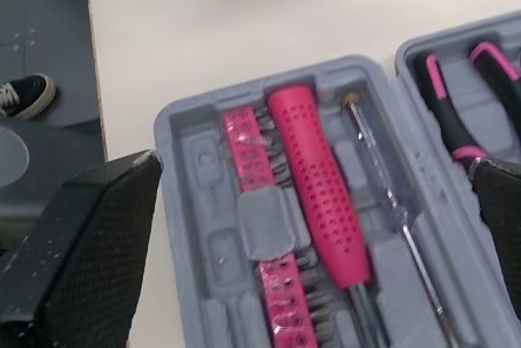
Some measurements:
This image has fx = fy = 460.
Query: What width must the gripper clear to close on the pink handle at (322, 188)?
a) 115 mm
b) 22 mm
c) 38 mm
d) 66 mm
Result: b
